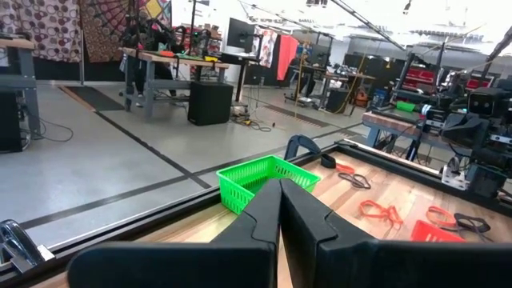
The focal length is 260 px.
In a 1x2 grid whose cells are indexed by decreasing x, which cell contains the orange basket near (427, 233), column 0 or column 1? Column 0.
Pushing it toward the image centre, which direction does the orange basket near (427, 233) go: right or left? Left.
